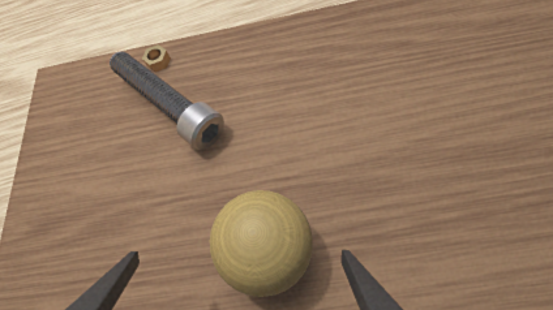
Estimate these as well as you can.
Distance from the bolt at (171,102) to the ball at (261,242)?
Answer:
132 millimeters
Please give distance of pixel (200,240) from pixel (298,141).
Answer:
97 millimeters
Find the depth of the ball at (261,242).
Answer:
140 millimeters
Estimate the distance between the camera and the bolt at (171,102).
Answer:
219 millimeters
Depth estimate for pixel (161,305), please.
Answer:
184 millimeters
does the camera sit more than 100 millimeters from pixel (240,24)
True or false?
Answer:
true
